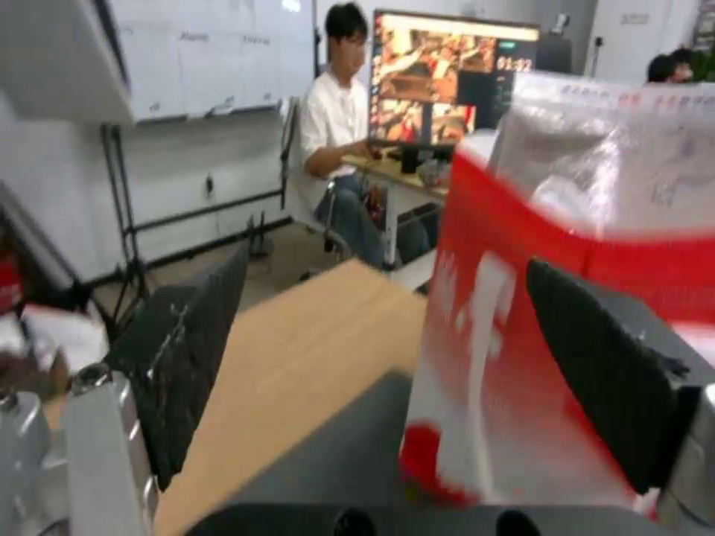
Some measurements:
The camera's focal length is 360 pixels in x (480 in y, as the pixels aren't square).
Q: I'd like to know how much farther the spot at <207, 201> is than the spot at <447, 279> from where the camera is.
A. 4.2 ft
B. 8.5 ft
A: B
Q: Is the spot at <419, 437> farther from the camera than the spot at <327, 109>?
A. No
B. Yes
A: A
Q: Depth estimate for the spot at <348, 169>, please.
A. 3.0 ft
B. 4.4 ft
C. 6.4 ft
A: C
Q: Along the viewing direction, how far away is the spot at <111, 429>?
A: 0.2 ft
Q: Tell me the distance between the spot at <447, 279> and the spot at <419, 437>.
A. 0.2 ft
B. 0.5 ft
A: B
